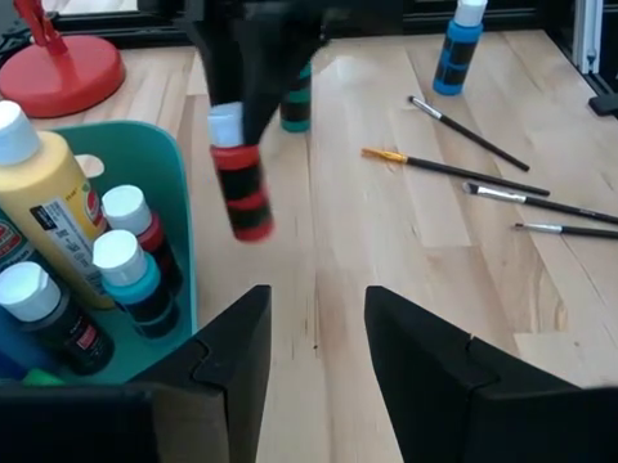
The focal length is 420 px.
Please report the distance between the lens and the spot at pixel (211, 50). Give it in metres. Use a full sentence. The z-distance from the camera to the spot at pixel (211, 50) is 0.262m.
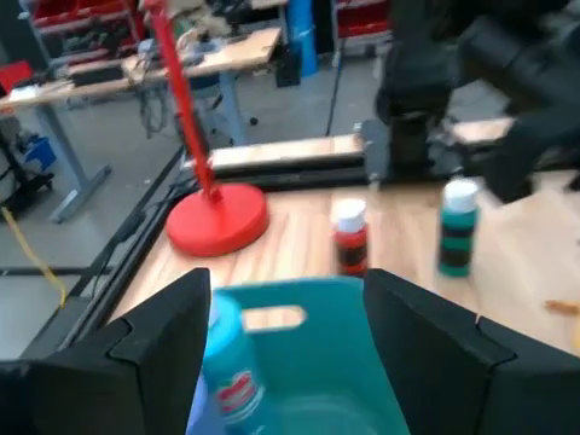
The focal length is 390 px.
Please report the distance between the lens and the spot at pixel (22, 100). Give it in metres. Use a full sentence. The z-distance from the camera to the spot at pixel (22, 100) is 1.868m.
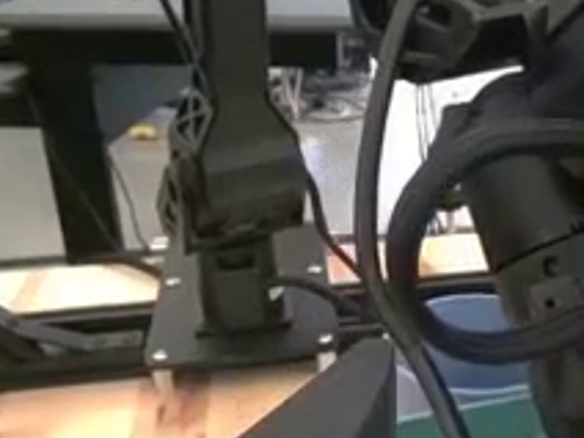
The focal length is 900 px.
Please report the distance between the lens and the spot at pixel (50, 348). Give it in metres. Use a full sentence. The z-distance from the camera to the spot at pixel (50, 348) is 0.615m.
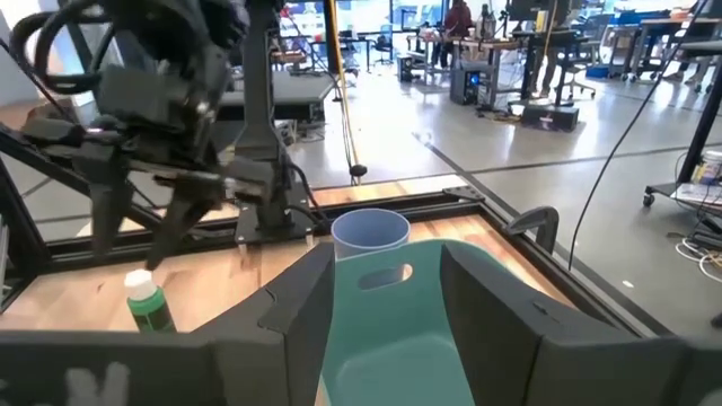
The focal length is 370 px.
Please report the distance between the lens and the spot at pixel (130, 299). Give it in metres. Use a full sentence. The z-distance from the camera to the spot at pixel (130, 299) is 0.374m.
